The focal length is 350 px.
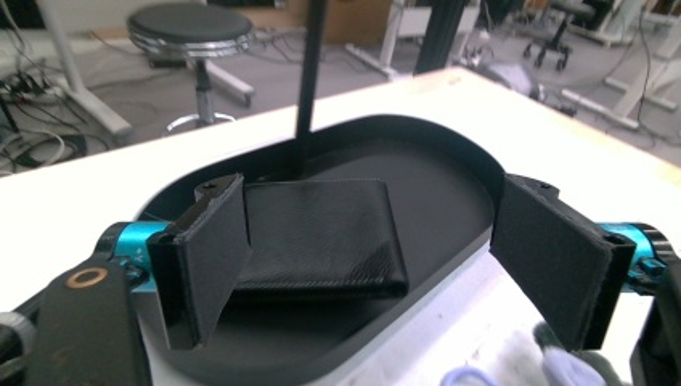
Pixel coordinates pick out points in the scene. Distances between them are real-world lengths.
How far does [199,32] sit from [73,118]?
84.8 cm

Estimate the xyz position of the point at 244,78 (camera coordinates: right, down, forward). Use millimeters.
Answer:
(-509, -611, 1849)

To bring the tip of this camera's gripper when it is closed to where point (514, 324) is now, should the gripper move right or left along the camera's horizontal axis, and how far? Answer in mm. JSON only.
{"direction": "right", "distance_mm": 101}

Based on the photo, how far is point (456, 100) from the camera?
47.1 cm

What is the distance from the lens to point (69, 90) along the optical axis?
4.598ft

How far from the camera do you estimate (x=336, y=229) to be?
21.6 centimetres

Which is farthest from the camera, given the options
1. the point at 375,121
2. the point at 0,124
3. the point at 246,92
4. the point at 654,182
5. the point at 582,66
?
the point at 582,66

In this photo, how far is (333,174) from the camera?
0.308 metres

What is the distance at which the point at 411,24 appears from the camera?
2126 mm

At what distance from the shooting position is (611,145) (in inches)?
17.51

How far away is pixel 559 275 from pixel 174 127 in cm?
141.1

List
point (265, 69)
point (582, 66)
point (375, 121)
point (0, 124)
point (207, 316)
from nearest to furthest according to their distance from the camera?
point (207, 316) → point (375, 121) → point (0, 124) → point (265, 69) → point (582, 66)

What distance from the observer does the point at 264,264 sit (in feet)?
0.638

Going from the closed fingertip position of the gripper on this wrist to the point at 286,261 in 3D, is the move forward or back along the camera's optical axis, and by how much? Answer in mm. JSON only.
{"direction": "forward", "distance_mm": 83}

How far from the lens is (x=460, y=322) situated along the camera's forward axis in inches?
8.46

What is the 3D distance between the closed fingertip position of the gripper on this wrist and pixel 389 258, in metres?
0.088

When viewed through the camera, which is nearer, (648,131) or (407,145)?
(407,145)

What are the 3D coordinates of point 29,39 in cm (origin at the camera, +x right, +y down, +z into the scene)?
(-156.7, -77.3, 174.7)

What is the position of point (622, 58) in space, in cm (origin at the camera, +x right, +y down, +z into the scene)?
(257.8, -122.9, 316.6)

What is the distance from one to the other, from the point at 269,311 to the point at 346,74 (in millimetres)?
2081

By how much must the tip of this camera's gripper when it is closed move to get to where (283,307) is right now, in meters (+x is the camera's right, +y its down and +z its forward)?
(-0.042, 0.058, 0.085)

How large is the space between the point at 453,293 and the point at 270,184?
148 mm

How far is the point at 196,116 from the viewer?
1303 mm

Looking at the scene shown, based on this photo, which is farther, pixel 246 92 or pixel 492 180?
pixel 246 92

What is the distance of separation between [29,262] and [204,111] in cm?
97.1

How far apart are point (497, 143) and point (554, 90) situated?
8.578 ft

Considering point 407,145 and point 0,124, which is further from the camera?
point 0,124
